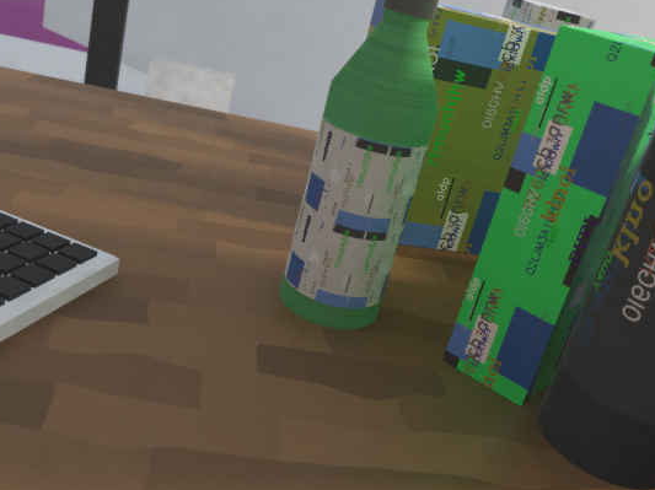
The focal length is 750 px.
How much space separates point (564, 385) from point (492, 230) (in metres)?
0.092

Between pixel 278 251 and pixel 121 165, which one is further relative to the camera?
pixel 121 165

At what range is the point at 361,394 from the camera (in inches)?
15.92

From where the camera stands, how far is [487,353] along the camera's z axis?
1.437ft

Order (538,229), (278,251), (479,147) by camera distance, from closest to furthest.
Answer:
1. (538,229)
2. (278,251)
3. (479,147)

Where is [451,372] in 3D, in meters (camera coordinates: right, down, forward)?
(0.074, 0.076, 0.448)

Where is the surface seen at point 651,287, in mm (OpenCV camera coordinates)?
(153, 20, 352)

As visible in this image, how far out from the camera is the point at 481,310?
435mm

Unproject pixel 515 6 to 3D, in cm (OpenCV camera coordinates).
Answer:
(18.5, -23.4, 72.9)

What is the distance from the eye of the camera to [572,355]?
1.298ft

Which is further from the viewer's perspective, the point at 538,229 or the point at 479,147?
the point at 479,147

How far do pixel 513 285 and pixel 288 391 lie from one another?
0.455 ft

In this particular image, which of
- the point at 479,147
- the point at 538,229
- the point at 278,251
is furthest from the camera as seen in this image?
the point at 479,147

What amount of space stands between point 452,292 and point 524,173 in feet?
0.546

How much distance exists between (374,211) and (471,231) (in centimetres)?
21.1

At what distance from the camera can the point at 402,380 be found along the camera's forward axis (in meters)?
0.428

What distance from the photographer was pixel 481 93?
1.866ft

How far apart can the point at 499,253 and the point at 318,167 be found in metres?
0.115

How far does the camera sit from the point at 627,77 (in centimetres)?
36.2

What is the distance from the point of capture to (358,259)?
445 millimetres

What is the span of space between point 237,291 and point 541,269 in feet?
0.614

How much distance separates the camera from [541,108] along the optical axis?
1.285 feet
